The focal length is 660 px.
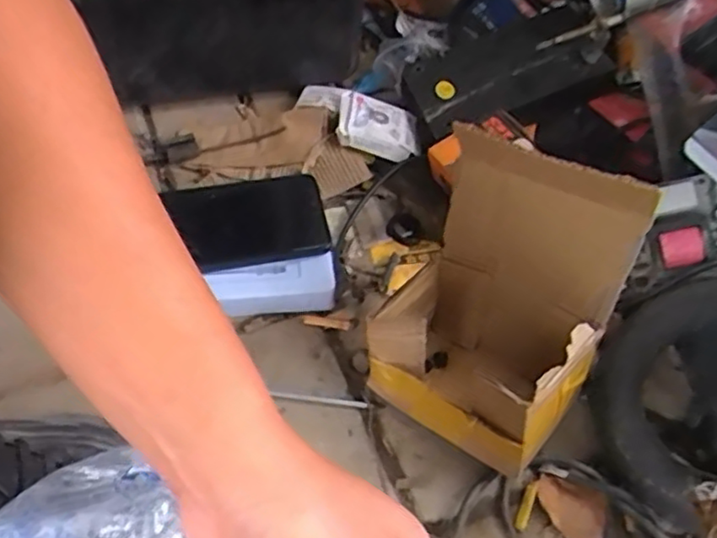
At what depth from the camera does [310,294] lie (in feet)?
1.75

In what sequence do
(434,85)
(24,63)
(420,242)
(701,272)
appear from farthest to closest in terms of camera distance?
(434,85) > (420,242) > (701,272) > (24,63)

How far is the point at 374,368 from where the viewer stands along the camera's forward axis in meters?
0.48

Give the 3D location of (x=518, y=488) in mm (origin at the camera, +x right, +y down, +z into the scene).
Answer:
(114, 157, 473)

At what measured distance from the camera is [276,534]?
9.03 inches

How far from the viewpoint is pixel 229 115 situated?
661 mm

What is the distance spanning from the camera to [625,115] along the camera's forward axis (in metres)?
0.63

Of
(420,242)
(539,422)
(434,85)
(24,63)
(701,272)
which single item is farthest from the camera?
(434,85)

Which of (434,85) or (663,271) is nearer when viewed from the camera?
(663,271)

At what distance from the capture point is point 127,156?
0.848 feet

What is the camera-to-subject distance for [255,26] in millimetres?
609

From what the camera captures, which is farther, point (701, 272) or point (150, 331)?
point (701, 272)

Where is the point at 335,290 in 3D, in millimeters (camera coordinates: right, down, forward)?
(-19, 17, 536)

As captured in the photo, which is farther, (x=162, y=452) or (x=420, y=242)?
(x=420, y=242)

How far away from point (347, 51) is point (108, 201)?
17.69 inches

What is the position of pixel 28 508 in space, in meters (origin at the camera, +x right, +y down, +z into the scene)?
(-0.166, 0.120, 0.332)

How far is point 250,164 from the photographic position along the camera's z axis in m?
0.62

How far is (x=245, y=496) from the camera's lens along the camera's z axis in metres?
0.23

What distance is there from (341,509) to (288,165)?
0.42m

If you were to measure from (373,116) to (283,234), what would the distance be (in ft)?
0.54

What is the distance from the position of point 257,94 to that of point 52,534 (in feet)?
1.52

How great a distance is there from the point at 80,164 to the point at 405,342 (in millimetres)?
276

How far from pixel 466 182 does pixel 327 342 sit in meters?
0.18
